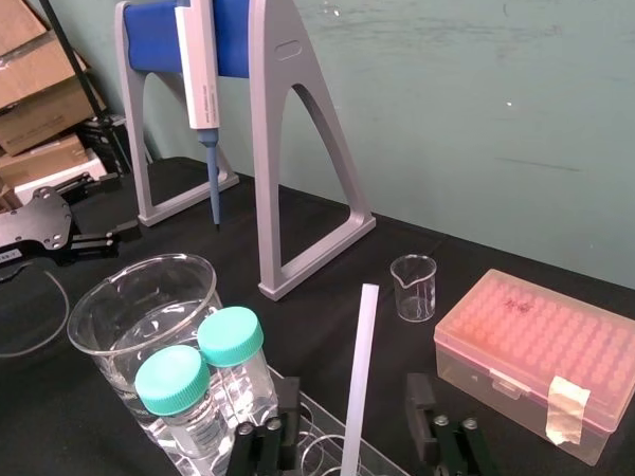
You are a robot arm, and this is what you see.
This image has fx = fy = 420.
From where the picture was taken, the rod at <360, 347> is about 0.173 m away.
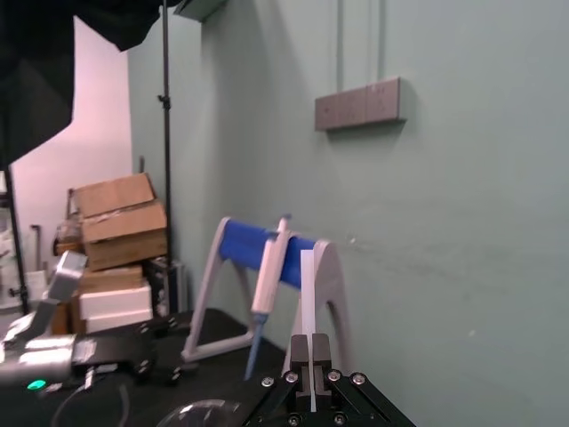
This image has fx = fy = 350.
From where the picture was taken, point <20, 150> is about 1.086 m away.
